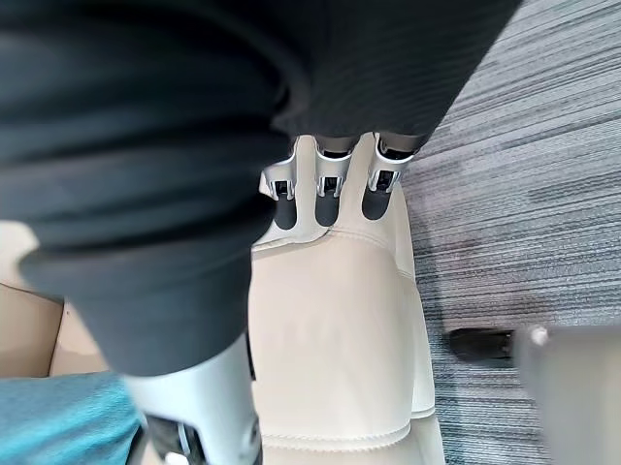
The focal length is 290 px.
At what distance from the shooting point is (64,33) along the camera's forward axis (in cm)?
3.8

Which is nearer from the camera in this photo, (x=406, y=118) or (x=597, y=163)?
(x=406, y=118)

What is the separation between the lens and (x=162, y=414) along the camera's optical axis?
0.201 ft

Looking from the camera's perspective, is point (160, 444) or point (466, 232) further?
point (466, 232)

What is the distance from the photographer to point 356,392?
25.7 centimetres

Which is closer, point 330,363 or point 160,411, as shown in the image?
point 160,411

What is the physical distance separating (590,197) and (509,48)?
1.140ft

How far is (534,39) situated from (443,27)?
2.552ft

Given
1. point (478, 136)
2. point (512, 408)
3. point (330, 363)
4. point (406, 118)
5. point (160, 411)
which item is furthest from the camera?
point (478, 136)

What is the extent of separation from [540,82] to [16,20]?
76.5 centimetres

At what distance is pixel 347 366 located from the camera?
0.862 ft

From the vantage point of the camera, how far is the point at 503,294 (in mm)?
512

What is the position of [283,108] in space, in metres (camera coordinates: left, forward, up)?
(0.004, 0.064, 0.030)

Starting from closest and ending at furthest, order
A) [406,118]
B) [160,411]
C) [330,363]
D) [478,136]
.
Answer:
[160,411] < [406,118] < [330,363] < [478,136]

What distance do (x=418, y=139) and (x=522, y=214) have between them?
534 mm

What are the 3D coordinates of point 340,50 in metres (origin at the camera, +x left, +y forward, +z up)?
(-0.007, 0.055, 0.037)

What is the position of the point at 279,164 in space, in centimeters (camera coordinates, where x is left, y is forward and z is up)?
(1.0, 13.1, 3.6)

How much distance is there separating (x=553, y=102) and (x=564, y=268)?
0.310 m

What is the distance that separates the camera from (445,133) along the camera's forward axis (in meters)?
0.615

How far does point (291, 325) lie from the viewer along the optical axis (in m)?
0.268

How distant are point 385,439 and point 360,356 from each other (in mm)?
70

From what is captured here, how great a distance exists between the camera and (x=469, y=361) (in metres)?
0.516

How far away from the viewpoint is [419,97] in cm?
7.3
